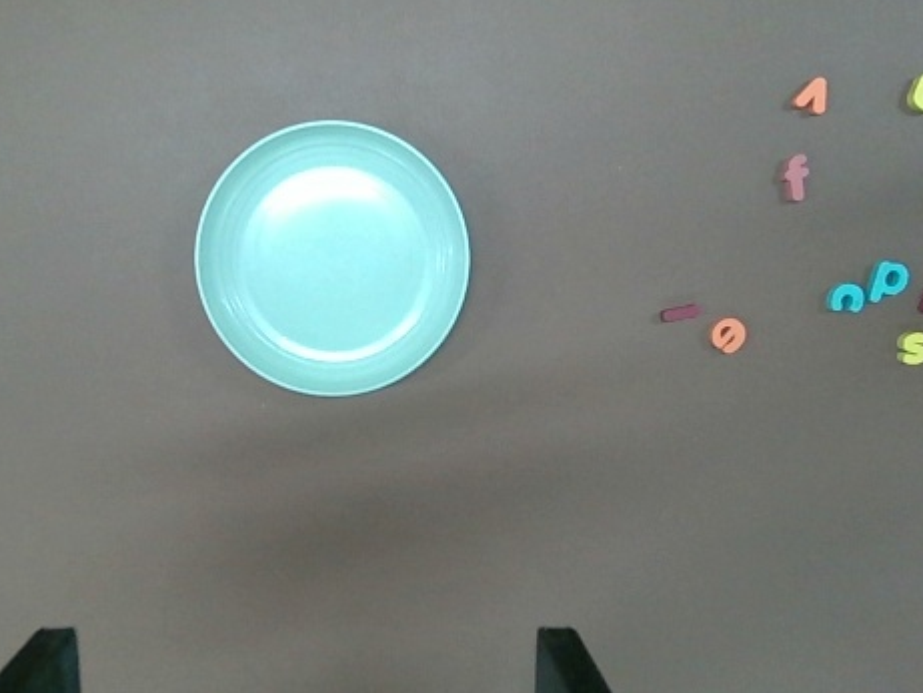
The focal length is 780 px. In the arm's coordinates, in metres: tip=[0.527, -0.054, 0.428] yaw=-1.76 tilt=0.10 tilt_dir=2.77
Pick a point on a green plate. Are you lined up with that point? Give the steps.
Green plate: at (333, 237)
Spot straight below the gripper: (355, 329)
Gap right in the image ~ -0.015 m
Gap up in the image ~ 0.068 m
Image right, in the arm's axes = (cos(yaw), sin(yaw)) = (cos(-1.76), sin(-1.76)) = (-0.188, -0.982)
Image up, in the arm's axes = (-sin(yaw), cos(yaw)) = (0.982, -0.188)
Move = gap right * image right + gap up * image up = -0.015 * (-0.188, -0.982) + 0.068 * (0.982, -0.188) = (0.070, 0.002) m
New position = tip + move = (0.527, -0.054) + (0.070, 0.002) = (0.597, -0.052) m
Length of the move = sqrt(0.070**2 + 0.002**2) = 0.070 m
Lined up (within 0.02 m)? 0.070 >= 0.02, so no
